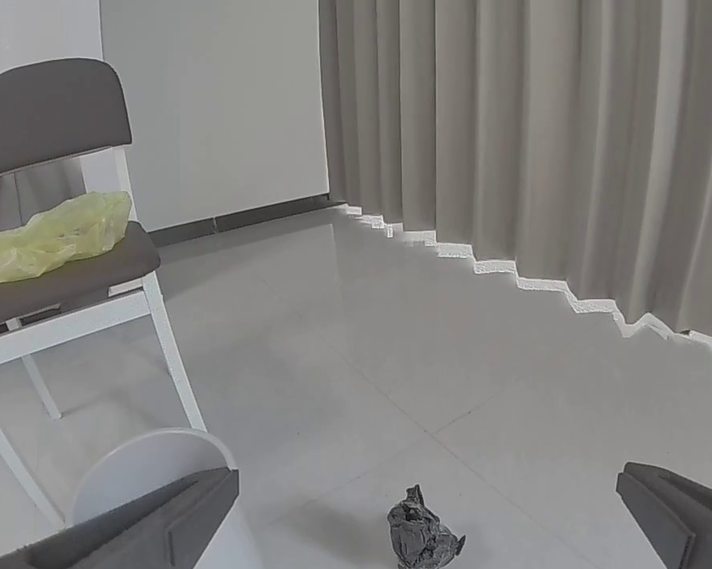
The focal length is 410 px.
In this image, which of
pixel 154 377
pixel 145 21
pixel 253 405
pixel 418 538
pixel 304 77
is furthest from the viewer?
pixel 304 77

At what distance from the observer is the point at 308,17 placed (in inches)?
82.41

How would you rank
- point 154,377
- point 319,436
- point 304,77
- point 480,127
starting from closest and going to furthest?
point 319,436 < point 154,377 < point 480,127 < point 304,77

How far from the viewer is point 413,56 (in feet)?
5.156

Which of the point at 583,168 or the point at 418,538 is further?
the point at 583,168

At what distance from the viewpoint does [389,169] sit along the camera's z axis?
1.934 metres

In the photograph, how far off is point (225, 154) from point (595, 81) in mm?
1804

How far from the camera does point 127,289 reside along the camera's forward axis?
2.121 ft

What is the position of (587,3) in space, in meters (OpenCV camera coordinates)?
(0.625, -0.791, 0.895)

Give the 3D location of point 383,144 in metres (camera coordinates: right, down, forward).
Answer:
(0.121, -0.659, 1.897)

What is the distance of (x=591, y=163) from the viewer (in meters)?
1.031

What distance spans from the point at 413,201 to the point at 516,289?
2.288 feet

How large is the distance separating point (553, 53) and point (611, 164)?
1.292ft

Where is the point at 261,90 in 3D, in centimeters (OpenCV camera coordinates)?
(-53.2, -103.5, 211.2)

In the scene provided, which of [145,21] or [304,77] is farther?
[304,77]

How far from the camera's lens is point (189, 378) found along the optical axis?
1086mm

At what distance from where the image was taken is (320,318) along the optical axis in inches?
52.02

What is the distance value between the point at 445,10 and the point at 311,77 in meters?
1.055

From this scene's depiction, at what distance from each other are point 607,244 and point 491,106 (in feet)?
2.007

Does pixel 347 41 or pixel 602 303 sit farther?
pixel 347 41

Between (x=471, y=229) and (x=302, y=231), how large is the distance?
92.7cm

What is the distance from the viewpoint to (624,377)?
0.882 metres

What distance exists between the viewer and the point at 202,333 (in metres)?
1.306
